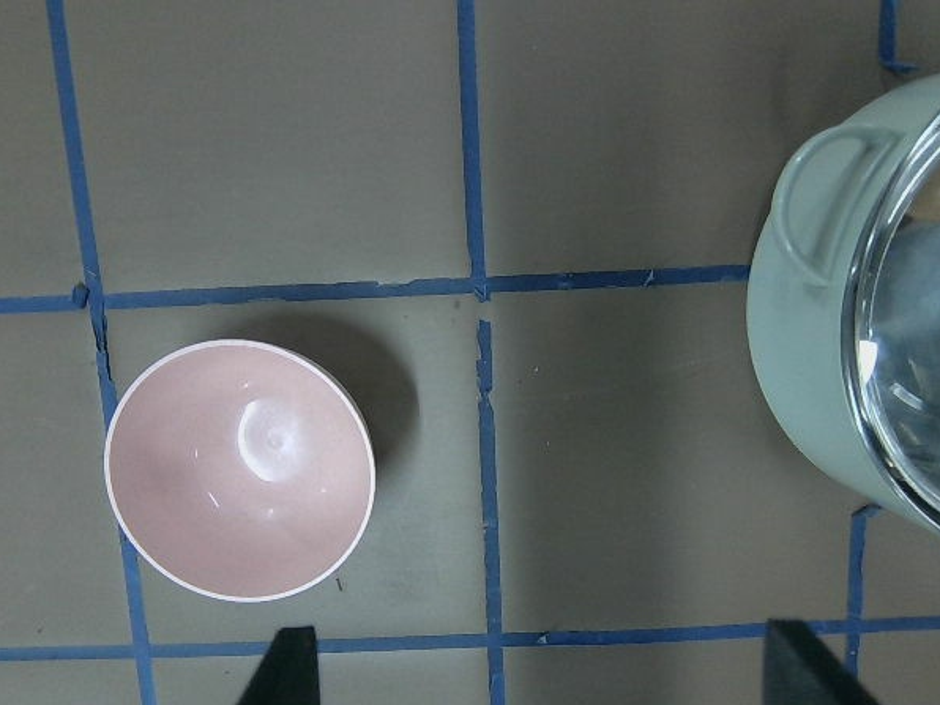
Compute the x-y correction (end-effector frame, no approach) needed to point the gripper at the lid at <913, 295>. Answer in centimeters. Round it. Reply in plain English.
The lateral and vertical move bringing the gripper in line with the lid at <913, 295> is 22 cm to the right and 8 cm up.
How much approach distance remains between the fingertips and the pink bowl at <242, 473>? Answer in centimeters. Round it. Reply in plain English.
Counting only the direction the gripper points, the pink bowl at <242, 473> is ahead of the jaw tips by 29 cm.
What's the lateral misalignment of the pink bowl at <242, 473> relative to the jaws? Answer in centimeters. Round it. Reply in plain English.
In the left-right direction, the pink bowl at <242, 473> is displaced from the claw by 16 cm to the left.
